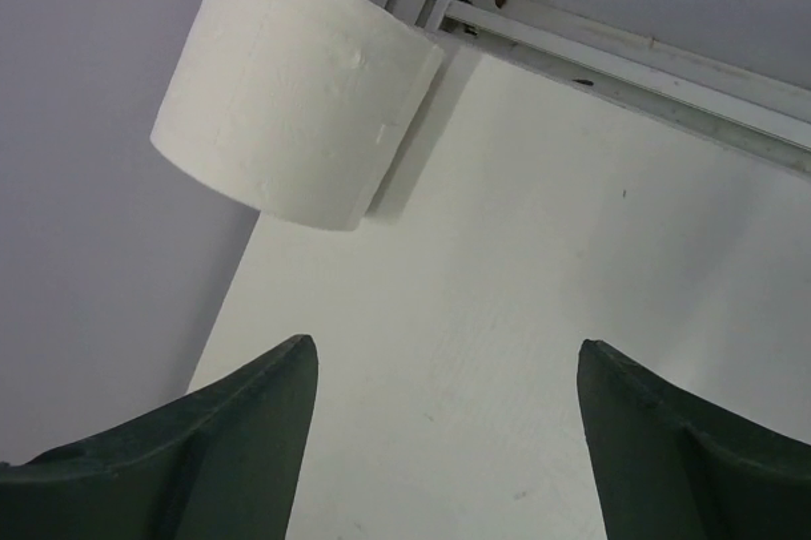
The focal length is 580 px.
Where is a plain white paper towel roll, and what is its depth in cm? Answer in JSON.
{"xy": [302, 73], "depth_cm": 24.0}
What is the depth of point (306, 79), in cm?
24.1
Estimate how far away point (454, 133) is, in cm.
30.6
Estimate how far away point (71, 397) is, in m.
0.34
